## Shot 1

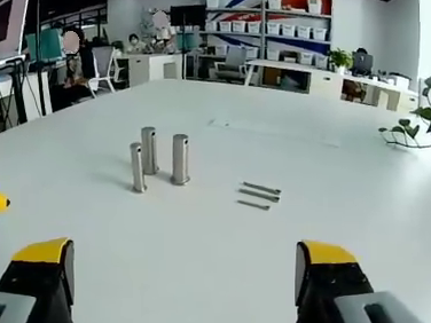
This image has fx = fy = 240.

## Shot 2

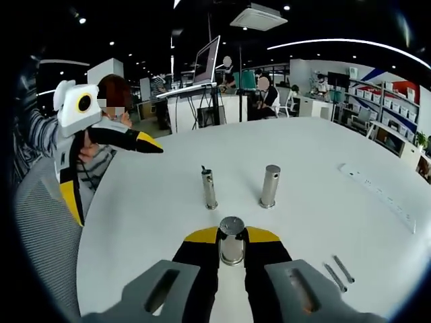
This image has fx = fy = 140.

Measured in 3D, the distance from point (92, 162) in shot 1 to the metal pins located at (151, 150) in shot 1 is eleven centimetres.
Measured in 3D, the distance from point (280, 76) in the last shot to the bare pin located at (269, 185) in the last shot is five hundred sixty-eight centimetres.
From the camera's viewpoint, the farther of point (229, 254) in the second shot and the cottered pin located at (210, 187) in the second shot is the cottered pin located at (210, 187) in the second shot.
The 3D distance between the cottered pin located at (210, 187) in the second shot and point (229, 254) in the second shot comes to nine centimetres.
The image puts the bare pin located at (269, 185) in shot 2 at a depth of eighteen centimetres.
